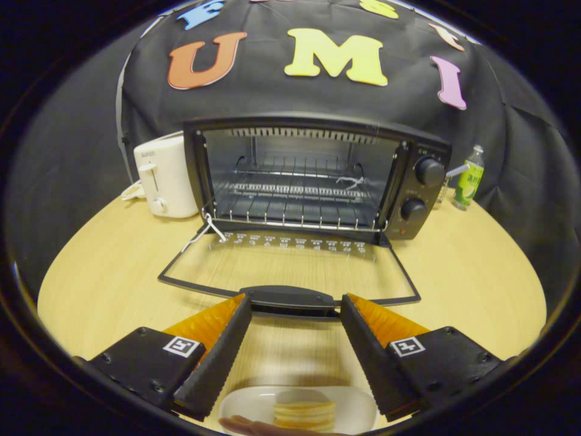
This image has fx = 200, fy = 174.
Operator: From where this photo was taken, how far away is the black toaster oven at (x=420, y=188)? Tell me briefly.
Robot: Estimated at 213 mm.
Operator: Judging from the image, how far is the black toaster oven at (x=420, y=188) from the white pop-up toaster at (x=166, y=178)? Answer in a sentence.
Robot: That's roughly 365 mm.
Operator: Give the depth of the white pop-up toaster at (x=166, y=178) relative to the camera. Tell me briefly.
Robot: Depth: 263 mm.
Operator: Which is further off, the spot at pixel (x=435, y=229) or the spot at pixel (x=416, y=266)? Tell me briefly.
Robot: Farther: the spot at pixel (x=435, y=229)
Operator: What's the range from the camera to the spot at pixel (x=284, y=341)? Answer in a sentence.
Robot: I'd say 154 mm.
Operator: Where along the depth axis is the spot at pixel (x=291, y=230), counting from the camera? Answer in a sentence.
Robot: The camera is 255 mm from the spot at pixel (x=291, y=230).
